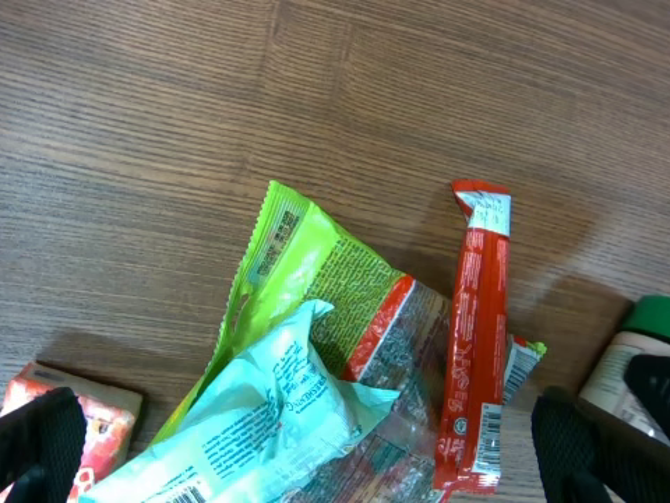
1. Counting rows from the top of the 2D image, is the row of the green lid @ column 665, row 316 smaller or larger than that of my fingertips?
smaller
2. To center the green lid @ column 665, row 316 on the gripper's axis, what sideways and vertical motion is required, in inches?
right by 7.5; down by 2.5
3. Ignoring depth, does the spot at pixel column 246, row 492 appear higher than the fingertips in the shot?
no
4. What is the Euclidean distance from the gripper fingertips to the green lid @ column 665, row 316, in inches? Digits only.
9.4
